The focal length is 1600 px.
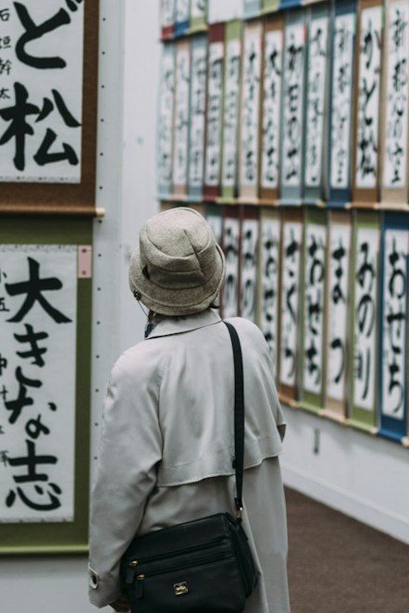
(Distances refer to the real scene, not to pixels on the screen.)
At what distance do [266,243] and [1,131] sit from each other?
430 centimetres

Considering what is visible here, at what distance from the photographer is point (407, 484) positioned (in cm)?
701

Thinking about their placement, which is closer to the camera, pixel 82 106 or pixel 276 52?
pixel 82 106

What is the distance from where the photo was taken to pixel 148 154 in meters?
11.5

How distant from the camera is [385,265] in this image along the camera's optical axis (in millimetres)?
7200

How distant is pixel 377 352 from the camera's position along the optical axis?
7.29 meters

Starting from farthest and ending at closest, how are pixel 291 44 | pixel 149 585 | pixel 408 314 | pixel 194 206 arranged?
pixel 194 206 → pixel 291 44 → pixel 408 314 → pixel 149 585

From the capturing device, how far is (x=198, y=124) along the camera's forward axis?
1004 cm

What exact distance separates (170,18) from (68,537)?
642 cm

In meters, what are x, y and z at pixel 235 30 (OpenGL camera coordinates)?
(0.18, 1.61, -9.29)

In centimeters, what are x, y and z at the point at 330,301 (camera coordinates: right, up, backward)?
(62, 3, -785)

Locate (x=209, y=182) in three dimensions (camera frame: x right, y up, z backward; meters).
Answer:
(0.03, 0.76, -9.79)

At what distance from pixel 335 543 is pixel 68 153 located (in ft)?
9.67

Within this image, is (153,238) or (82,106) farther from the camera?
(82,106)

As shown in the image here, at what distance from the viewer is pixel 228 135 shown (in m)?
9.45

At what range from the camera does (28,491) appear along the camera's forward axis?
4645 millimetres

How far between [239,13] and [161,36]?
163 centimetres

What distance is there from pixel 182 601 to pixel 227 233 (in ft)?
20.3

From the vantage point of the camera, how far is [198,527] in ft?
11.2

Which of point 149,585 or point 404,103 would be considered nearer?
point 149,585

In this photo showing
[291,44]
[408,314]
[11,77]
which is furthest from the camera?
[291,44]

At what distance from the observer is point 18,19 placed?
14.9ft

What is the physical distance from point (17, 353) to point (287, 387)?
12.9 ft
